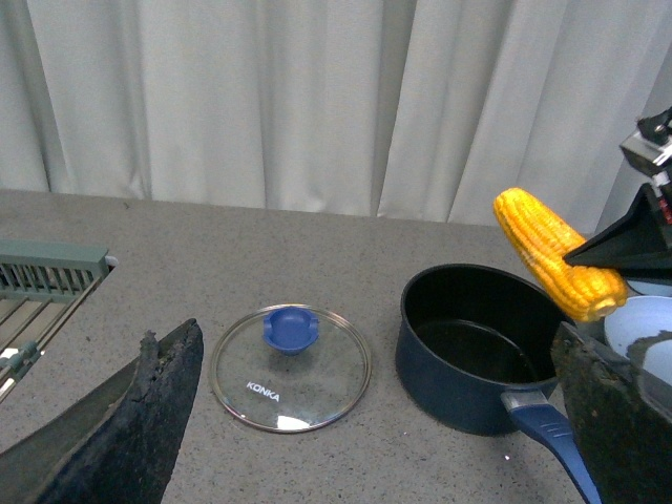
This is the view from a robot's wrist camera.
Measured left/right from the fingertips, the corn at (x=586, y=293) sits 15 cm to the right.
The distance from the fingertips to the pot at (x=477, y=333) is 43 cm.
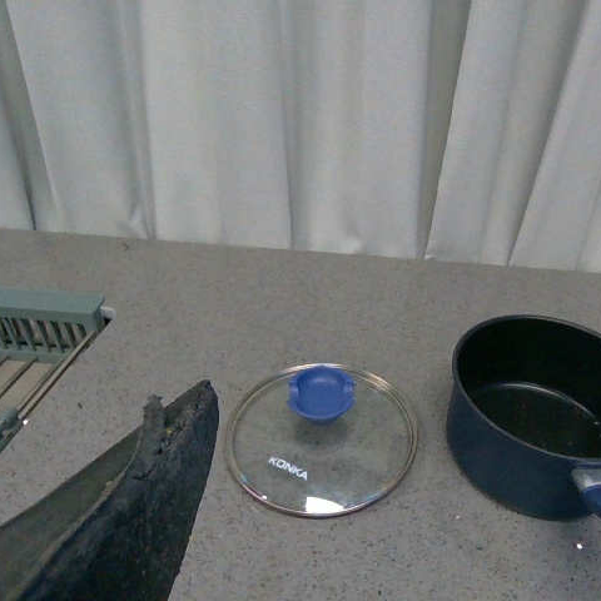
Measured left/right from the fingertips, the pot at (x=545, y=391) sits 16 cm to the right.
